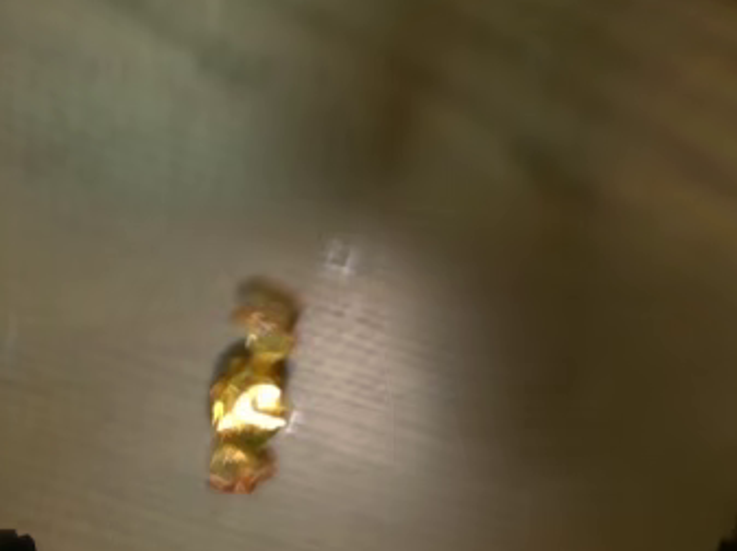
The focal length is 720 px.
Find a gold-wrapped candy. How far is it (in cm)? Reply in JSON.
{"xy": [250, 409], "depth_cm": 21.1}
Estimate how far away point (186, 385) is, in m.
0.210
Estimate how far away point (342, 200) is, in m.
0.197
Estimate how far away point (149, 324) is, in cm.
20.5
